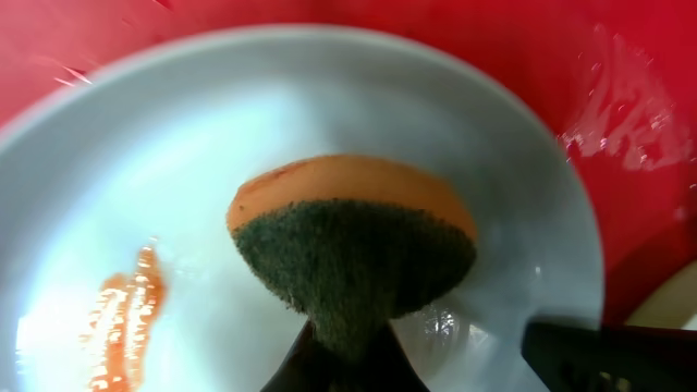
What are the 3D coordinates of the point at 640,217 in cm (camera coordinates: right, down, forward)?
(11.5, 0.8, 13.8)

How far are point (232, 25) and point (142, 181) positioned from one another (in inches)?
1.75

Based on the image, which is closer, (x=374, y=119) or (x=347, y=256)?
(x=347, y=256)

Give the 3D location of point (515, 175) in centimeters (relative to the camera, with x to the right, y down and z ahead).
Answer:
(5.2, -0.7, 11.0)

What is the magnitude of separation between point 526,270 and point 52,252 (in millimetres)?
138

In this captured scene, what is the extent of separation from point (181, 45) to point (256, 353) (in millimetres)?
89

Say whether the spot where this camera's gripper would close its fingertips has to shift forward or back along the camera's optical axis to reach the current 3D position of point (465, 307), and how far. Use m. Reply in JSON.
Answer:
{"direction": "forward", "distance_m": 0.025}

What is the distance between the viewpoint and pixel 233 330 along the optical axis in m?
0.105

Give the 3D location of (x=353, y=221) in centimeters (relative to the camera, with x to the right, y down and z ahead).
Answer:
(0.1, 0.5, 7.6)

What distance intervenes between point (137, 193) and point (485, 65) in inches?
4.02

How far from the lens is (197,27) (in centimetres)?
8.3

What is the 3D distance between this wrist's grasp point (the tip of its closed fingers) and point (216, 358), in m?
0.044

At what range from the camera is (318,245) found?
7.4 cm

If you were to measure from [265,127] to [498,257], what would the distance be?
8.5 centimetres

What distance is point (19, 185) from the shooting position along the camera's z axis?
0.080m

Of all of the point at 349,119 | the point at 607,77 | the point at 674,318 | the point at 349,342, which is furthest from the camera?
the point at 674,318

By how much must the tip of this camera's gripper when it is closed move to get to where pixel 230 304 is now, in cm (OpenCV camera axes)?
(-3.3, -0.3, 0.7)

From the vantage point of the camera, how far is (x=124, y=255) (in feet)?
0.302

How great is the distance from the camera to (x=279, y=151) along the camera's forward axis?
0.302ft

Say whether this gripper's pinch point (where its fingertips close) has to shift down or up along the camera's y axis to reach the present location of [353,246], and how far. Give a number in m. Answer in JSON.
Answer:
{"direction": "up", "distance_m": 0.023}

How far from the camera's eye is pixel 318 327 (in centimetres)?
7.4

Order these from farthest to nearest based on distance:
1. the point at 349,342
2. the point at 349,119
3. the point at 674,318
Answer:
the point at 674,318 → the point at 349,119 → the point at 349,342

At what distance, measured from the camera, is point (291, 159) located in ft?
0.304

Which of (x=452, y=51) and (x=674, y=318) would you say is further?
(x=674, y=318)

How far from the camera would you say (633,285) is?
14.8cm

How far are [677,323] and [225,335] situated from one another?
0.578 ft
